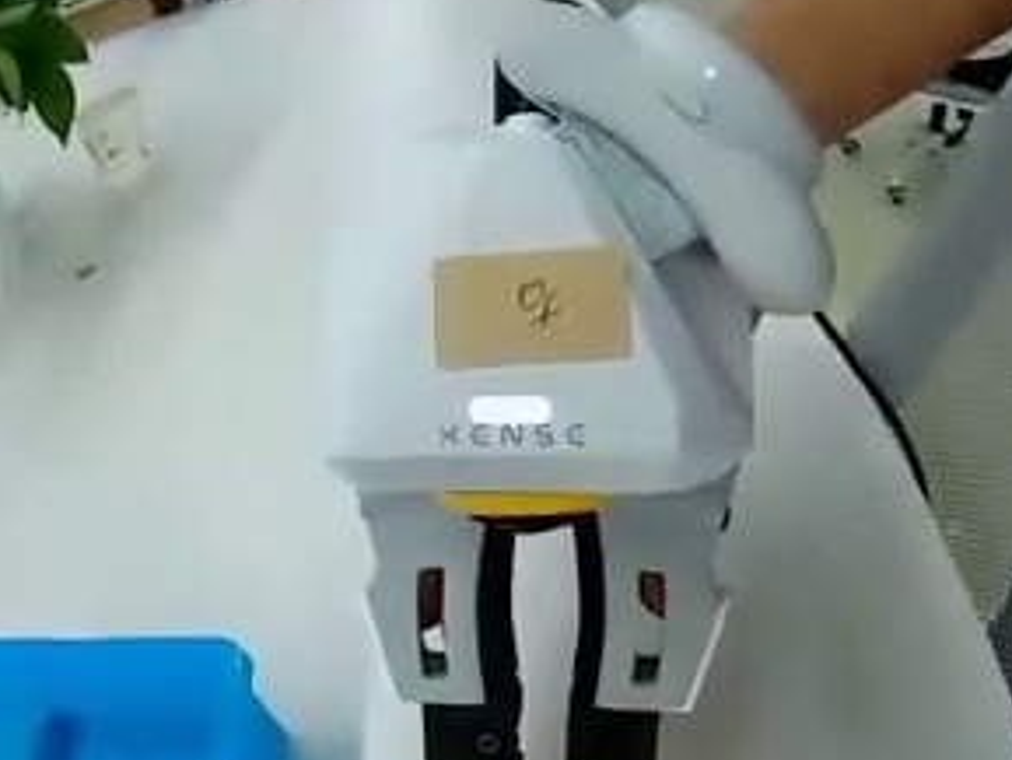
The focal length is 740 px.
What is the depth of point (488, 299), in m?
0.093
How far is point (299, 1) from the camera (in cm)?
108.1
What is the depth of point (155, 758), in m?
0.230
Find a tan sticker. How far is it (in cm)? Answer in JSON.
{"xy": [506, 309], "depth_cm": 9.3}
